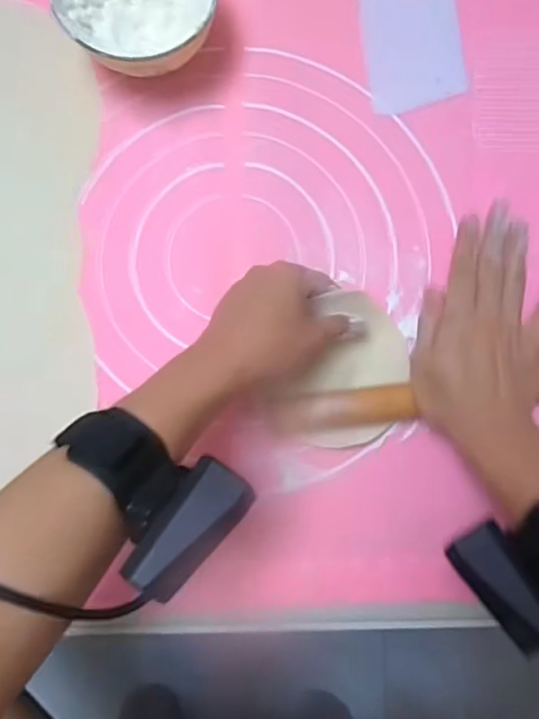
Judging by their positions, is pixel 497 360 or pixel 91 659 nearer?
pixel 497 360

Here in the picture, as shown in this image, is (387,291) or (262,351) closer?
(262,351)

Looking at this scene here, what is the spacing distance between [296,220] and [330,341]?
0.123m

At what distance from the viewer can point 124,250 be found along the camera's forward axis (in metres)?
0.455

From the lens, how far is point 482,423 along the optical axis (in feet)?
1.256

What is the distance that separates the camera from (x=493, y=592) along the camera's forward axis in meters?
0.333

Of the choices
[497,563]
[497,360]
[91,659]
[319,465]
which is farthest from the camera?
[91,659]

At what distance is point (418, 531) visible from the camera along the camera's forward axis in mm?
425

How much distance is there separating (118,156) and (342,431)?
0.275 m

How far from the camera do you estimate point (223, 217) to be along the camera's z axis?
0.459 m

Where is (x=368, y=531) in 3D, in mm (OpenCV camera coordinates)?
(73, 124, 431)

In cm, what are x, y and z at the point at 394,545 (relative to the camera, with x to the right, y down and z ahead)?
(9.1, 13.3, 42.6)

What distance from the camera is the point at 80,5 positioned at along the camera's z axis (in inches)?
16.91

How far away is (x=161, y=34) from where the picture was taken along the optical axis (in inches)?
17.98

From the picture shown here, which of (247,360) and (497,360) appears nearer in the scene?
(247,360)

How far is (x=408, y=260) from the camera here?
0.448 meters

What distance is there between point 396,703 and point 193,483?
708 millimetres

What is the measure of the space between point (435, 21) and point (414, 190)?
0.461 feet

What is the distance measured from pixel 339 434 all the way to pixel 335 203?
7.07 inches

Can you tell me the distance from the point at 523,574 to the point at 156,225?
346 mm

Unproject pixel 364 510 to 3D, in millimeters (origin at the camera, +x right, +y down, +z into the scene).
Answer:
(70, 109, 433)

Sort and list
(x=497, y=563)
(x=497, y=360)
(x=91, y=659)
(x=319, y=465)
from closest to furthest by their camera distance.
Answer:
(x=497, y=563) < (x=497, y=360) < (x=319, y=465) < (x=91, y=659)

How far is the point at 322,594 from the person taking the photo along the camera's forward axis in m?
0.422
